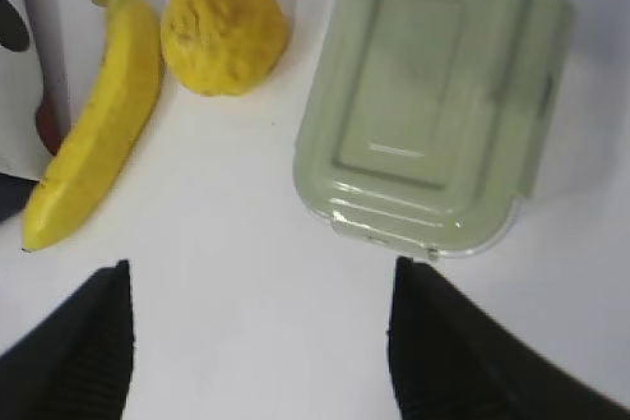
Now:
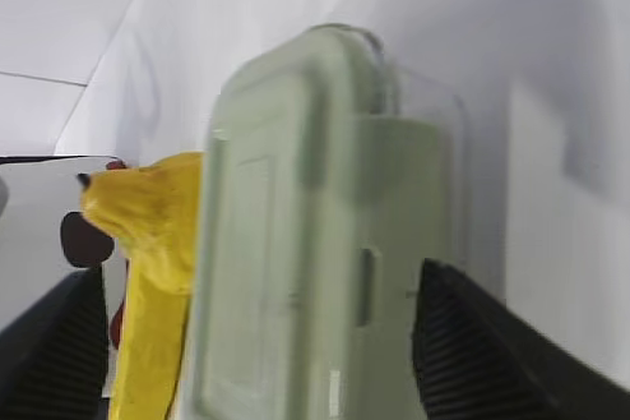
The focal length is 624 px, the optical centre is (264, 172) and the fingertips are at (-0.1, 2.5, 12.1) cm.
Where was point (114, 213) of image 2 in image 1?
[206, 5]
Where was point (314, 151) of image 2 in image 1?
[525, 9]
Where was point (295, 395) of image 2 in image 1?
[487, 152]
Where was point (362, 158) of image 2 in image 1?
[560, 23]
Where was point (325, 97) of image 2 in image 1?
out of view
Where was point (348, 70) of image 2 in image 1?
out of view
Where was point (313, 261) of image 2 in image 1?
[514, 77]
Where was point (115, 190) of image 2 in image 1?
out of view
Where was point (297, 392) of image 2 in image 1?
[489, 151]
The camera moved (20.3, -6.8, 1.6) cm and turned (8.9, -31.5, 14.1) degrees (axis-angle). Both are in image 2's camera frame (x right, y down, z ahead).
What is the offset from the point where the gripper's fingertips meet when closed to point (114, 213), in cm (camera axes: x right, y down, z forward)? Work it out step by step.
Same point in image 1: (206, 5)
Lens distortion: small
Without the rotation = (206, 5) rotated by (-8.9, 31.5, -14.1) degrees = (532, 72)
Disparity in x = 532 − 114 = 418 px
Pixels from centre = 532 − 264 = 268 px
Depth = (focal length × move right − pixels from centre × move ahead) / disparity = (624 × 20.3 − 268 × 1.6) / 418 = (12667.2 − 428.8) / 418 = 12238.4 / 418 = 29.3 cm
Right of the camera = (x − centre x) × depth / focal length = (114 − 264) × 29.3 / 624 = -7.0 cm
Down from the camera = (y − centre y) × depth / focal length = (213 − 172) × 29.3 / 624 = 1.9 cm
Offset = (right, down, depth) − fingertips = (-7.0, 1.9, 29.3) − (-0.1, 2.5, 12.1) = (-6.9, -0.6, 17.2) cm
Between the fingers? no
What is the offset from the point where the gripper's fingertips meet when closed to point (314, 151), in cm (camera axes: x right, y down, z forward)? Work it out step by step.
Same point in image 1: (525, 9)
Lens distortion: small
Without the rotation = (525, 9) rotated by (-8.9, 31.5, -14.1) degrees = (1014, -85)
Disparity in x = 1014 − 314 = 700 px
Pixels from centre = 1014 − 264 = 750 px
Depth = (focal length × move right − pixels from centre × move ahead) / disparity = (624 × 20.3 − 750 × 1.6) / 700 = (12667.2 − 1200) / 700 = 11467.2 / 700 = 16.4 cm
Right of the camera = (x − centre x) × depth / focal length = (314 − 264) × 16.4 / 624 = 1.3 cm
Down from the camera = (y − centre y) × depth / focal length = (151 − 172) × 16.4 / 624 = -0.6 cm
Offset = (right, down, depth) − fingertips = (1.3, -0.6, 16.4) − (-0.1, 2.5, 12.1) = (1.4, -3.1, 4.3) cm
Between the fingers? no
